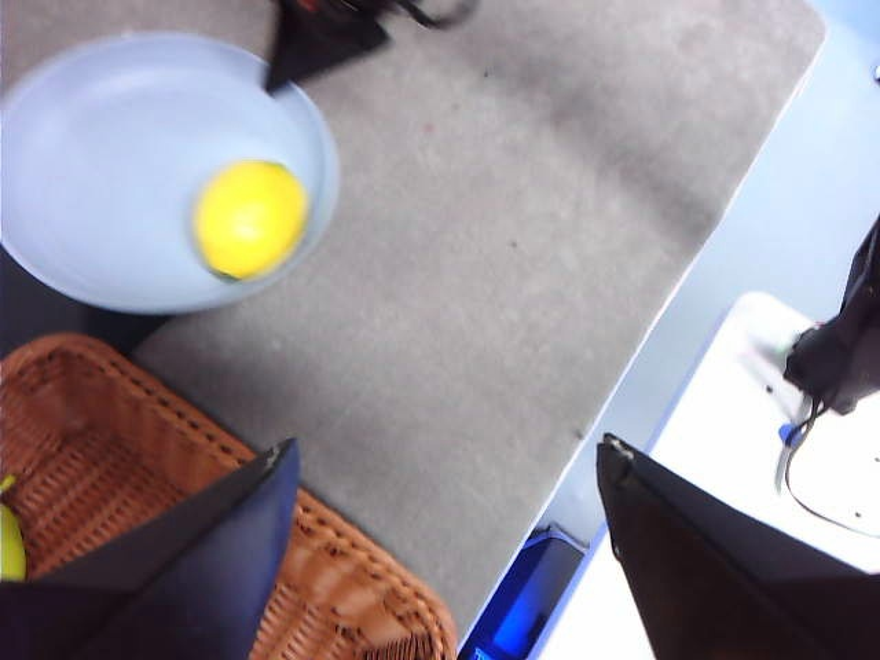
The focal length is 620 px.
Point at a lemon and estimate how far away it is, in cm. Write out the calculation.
Pixel: (249, 219)
Edges: (202, 257), (296, 179)
Size in the image = √((296 − 202)² + (257 − 179)²) = 122 px
True size ≈ 8.4 cm
Depth = focal length × true size / size in the image = 620 × 8.4 / 122 = 42.7 cm
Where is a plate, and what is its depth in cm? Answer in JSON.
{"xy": [112, 153], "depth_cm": 46.8}
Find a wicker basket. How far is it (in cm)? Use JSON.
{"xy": [125, 469], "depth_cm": 38.0}
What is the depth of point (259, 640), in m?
0.35
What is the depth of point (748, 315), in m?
0.52
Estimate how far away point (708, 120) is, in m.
0.60
